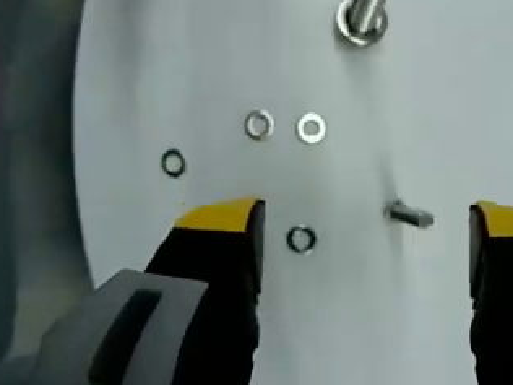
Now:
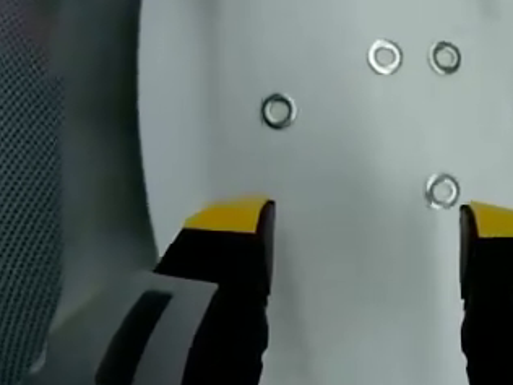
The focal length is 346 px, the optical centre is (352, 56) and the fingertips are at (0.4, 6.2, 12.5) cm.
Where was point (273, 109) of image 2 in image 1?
[171, 161]
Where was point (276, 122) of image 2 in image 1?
[173, 171]
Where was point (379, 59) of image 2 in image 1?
[254, 126]
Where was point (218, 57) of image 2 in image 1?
[134, 115]
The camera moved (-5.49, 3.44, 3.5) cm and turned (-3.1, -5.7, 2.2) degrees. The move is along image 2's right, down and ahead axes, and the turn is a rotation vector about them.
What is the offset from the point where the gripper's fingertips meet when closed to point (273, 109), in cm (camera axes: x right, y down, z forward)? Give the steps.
Same point in image 1: (171, 161)
Lens distortion: too large to triangulate
Depth by eye ≈ 17.9 cm
Right of the camera = (x - centre x) * depth / focal length = (273 - 352) * 17.9 / 346 = -4.1 cm
Down from the camera = (y - centre y) * depth / focal length = (109 - 56) * 17.9 / 346 = 2.7 cm
From the fingertips = (right, down, depth) - fingertips = (-4.1, 2.7, 17.9) - (0.4, 6.2, 12.5) = (-4.5, -3.5, 5.4) cm
Between the fingers? no
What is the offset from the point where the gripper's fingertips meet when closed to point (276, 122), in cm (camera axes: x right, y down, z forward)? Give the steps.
Same point in image 1: (173, 171)
Lens distortion: too large to triangulate
Depth by eye ≈ 17.7 cm
Right of the camera ≈ -4.1 cm
Down from the camera ≈ 3.5 cm
From the fingertips = (right, down, depth) - fingertips = (-4.1, 3.5, 17.7) - (0.4, 6.2, 12.5) = (-4.5, -2.7, 5.2) cm
Between the fingers? no
